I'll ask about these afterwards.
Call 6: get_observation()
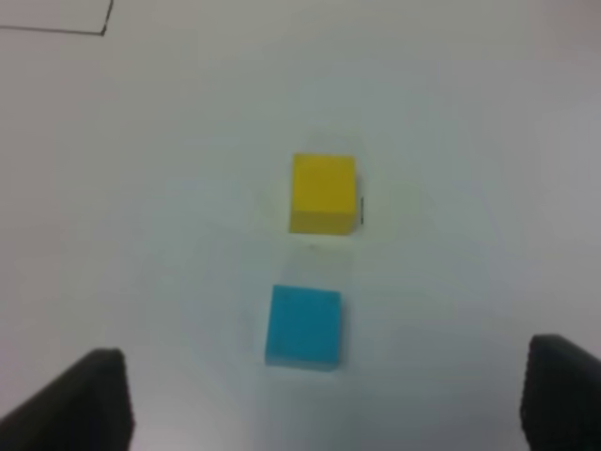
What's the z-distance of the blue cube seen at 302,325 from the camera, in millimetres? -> 305 mm
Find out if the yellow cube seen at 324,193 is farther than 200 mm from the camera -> yes
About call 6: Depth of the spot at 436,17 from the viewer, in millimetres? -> 445 mm
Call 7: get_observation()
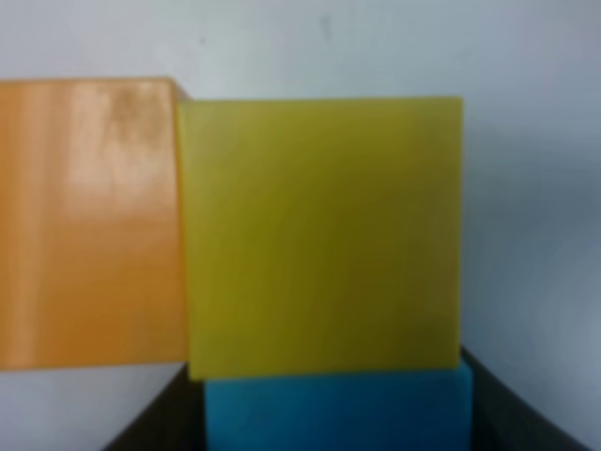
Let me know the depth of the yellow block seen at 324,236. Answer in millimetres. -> 84 mm
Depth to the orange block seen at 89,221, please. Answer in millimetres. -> 86 mm
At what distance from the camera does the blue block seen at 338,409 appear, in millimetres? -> 88 mm
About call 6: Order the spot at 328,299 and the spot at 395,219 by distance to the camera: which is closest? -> the spot at 328,299
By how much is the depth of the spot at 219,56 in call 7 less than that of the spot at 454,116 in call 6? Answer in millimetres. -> 292 mm
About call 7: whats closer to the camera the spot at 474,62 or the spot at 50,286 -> the spot at 50,286
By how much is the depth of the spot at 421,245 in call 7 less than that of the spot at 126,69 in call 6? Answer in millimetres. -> 323 mm
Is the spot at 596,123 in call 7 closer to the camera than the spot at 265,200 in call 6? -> yes
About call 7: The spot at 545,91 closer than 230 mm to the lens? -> yes
